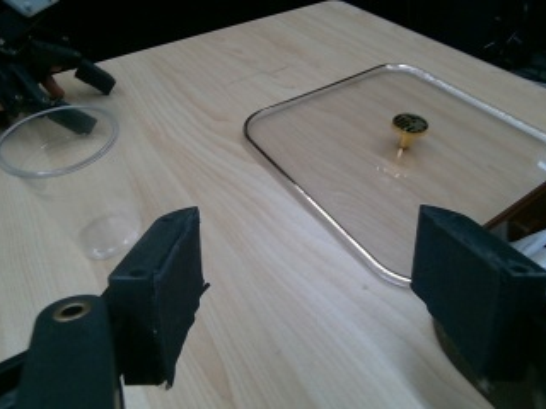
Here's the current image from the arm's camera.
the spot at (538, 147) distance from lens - 35.6 centimeters
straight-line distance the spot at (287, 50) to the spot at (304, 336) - 40.8 centimeters
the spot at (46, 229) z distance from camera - 29.6 centimeters
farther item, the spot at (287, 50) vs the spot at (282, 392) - The spot at (287, 50)
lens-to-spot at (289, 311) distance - 24.3 centimeters
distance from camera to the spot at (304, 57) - 49.5 centimeters
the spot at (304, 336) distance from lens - 23.1 centimeters
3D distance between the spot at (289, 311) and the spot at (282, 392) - 5.1 centimeters
